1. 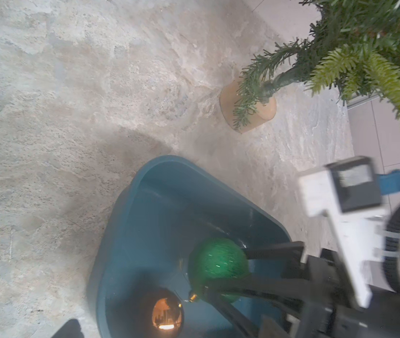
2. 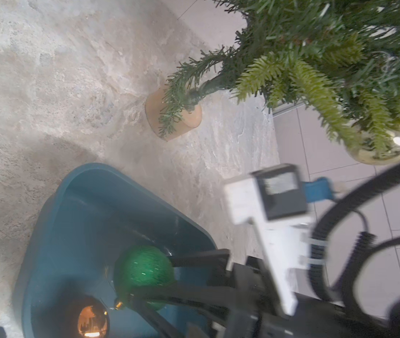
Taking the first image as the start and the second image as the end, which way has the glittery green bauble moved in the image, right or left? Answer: left
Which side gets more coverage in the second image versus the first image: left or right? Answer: right
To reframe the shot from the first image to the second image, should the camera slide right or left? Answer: right
